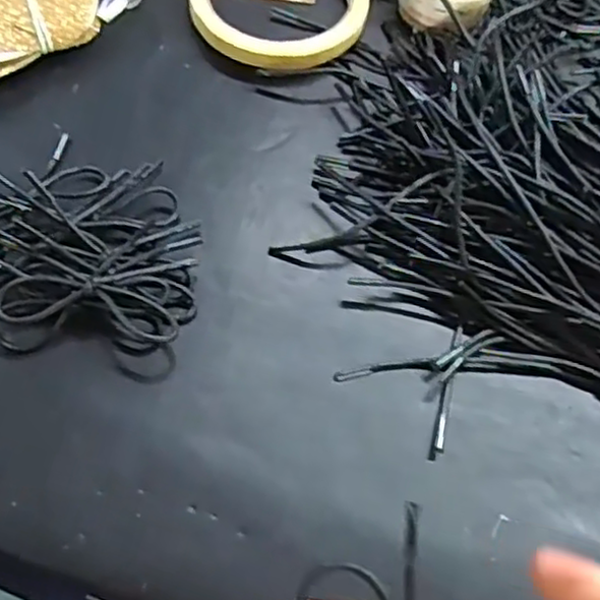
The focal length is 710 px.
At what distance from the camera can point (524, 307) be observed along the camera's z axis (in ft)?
0.998

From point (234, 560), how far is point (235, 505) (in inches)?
0.76

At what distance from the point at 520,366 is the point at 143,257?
6.59 inches

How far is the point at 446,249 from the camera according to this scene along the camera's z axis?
0.308 m

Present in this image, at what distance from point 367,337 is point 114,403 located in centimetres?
11.0

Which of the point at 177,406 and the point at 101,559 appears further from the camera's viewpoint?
the point at 177,406

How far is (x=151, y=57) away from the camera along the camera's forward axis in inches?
14.02

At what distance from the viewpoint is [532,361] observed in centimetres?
30.8

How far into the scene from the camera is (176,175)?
32.6 cm

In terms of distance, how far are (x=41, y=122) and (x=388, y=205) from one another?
0.174 m

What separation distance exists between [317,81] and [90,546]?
240mm

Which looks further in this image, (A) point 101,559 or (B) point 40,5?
(B) point 40,5

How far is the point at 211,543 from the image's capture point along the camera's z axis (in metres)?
0.265

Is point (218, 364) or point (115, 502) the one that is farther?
point (218, 364)

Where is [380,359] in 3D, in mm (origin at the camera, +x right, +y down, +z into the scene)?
(34, 25, 304)

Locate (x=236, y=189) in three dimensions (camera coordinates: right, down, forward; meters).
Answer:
(-0.030, -0.052, 0.329)

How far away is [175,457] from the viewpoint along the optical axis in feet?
0.911

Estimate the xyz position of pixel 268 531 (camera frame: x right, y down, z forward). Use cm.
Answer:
(-1.2, 8.6, 26.8)

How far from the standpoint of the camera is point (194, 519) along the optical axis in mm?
268

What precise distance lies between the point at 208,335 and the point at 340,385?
2.33 inches

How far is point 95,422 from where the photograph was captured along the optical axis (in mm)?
282

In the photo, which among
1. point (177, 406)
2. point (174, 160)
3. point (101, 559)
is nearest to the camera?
point (101, 559)

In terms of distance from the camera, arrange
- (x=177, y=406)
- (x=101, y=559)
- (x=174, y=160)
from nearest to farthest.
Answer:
(x=101, y=559) → (x=177, y=406) → (x=174, y=160)
